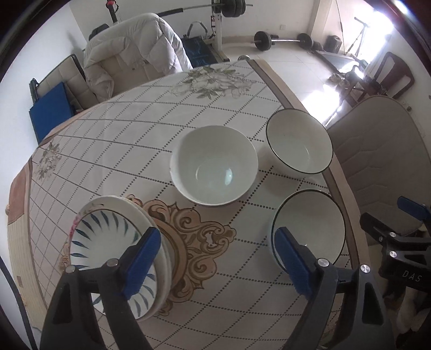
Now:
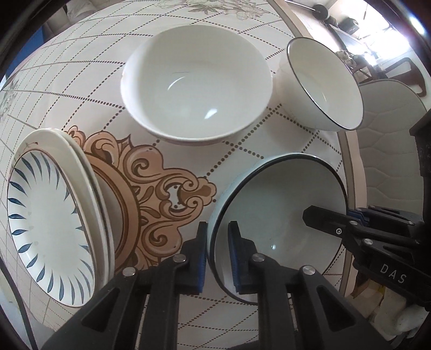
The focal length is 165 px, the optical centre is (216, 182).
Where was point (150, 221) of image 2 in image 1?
[194, 256]
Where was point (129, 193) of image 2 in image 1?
[179, 239]
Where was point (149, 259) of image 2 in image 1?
[194, 282]
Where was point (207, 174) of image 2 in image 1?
[229, 223]
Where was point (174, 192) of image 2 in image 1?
[209, 236]
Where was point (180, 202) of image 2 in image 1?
[213, 242]
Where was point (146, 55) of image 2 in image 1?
[180, 151]
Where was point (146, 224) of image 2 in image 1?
[191, 258]
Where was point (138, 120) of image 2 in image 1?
[186, 196]
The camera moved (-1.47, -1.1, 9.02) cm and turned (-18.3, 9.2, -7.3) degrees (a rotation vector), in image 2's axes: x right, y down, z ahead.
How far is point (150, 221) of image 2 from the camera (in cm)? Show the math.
Same point in image 1: (194, 256)
Lens distortion: too large to triangulate
Depth by eye ≈ 14.8 cm
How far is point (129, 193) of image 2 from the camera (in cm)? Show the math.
Same point in image 1: (179, 239)
Lens distortion: too large to triangulate
Depth by eye ≈ 14.5 cm
